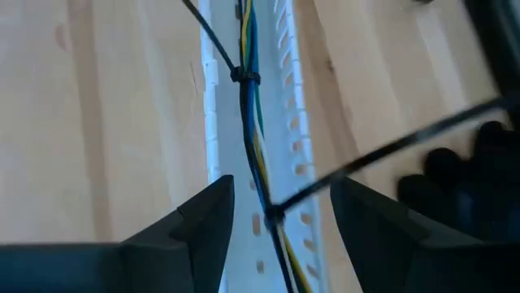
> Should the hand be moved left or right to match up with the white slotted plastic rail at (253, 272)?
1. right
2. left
2.
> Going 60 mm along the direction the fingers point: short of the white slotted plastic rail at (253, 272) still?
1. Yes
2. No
2.
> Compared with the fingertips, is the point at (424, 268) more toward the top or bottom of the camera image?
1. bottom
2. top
1.
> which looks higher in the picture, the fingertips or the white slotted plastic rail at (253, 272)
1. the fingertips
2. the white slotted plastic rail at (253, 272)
1.
